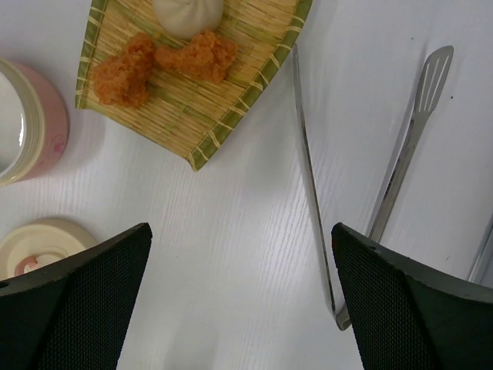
1. from the fingertips, is the yellow woven tray located at (231, 108) under 80 millimeters away
(yes/no)
no
2. Please tell me the depth of the pink tub located at (38, 123) as seen from the camera. Measure in millimeters.
approx. 254 millimeters
3. Tell me the distance between the camera and the whitish ball located at (189, 13). Measure in millimeters.
approx. 242 millimeters
4. The whitish ball located at (189, 13) - right of the hand or not? (yes/no)
no
5. Left or right: where is the pink tub located at (38, 123) relative to the jaws?
left
